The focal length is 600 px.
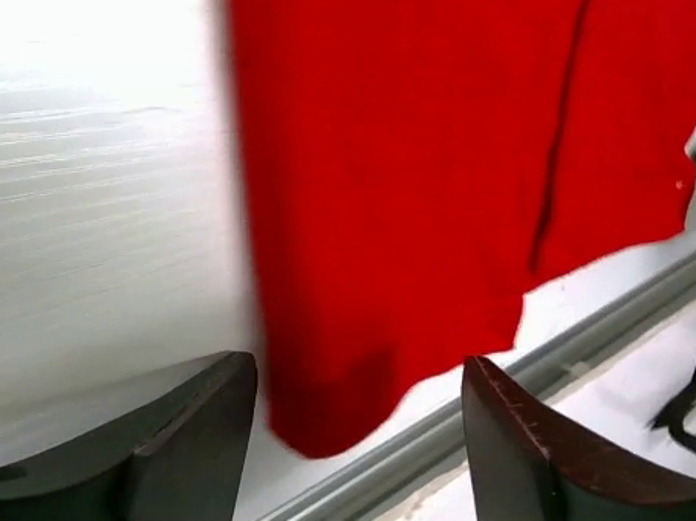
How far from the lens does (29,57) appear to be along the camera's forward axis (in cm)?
10.0

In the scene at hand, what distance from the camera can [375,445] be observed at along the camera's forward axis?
0.20 m

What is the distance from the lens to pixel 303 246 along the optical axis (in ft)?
0.47

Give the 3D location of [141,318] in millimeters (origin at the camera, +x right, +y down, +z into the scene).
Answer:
(-43, 12, 128)

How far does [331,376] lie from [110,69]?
9.2cm

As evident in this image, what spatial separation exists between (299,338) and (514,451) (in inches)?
3.00

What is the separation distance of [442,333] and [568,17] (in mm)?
103

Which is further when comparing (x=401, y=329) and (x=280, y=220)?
(x=401, y=329)

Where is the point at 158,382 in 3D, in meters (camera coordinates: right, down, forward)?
(-0.043, 0.028, 0.135)

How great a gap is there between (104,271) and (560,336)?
0.20m

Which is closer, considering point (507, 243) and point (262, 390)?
point (262, 390)

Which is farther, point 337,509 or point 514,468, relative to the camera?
point 337,509

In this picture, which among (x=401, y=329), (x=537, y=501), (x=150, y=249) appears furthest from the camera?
(x=401, y=329)

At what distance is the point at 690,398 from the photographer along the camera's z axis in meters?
0.40

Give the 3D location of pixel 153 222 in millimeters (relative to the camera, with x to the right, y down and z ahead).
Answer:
(-39, -7, 123)

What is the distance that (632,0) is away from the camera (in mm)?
198

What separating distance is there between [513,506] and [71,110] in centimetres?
9.8

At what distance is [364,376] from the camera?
0.17 metres

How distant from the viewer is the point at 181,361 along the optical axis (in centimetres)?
13.7

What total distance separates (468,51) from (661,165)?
0.477 ft

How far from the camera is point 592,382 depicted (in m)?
0.29

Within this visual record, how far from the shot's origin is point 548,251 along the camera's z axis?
0.22 meters

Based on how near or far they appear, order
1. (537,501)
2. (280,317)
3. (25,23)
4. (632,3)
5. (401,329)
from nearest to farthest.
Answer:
(537,501) → (25,23) → (280,317) → (401,329) → (632,3)
